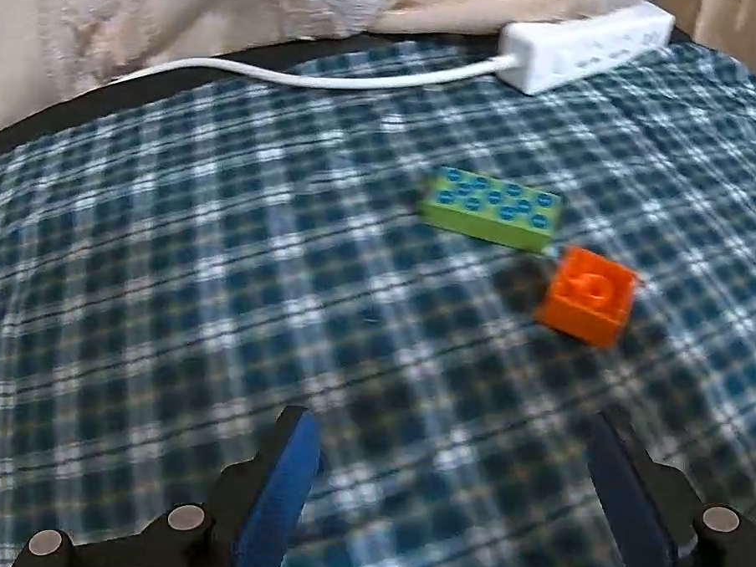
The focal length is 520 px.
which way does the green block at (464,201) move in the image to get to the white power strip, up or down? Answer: up
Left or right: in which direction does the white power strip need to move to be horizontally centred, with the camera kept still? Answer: left
